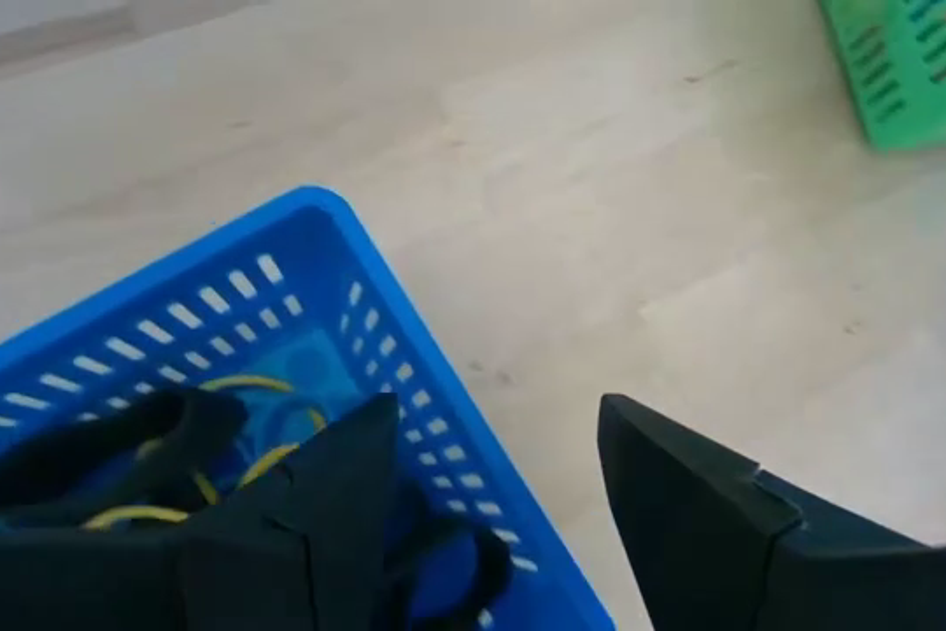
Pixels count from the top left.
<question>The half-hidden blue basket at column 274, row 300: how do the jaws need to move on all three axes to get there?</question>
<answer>Shift 5.3 centimeters to the left, 1.2 centimeters up and 3.8 centimeters forward.</answer>
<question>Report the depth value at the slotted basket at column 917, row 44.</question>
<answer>The camera is 17.5 centimeters from the slotted basket at column 917, row 44.</answer>
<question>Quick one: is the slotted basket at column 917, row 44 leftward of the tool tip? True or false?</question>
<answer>False</answer>
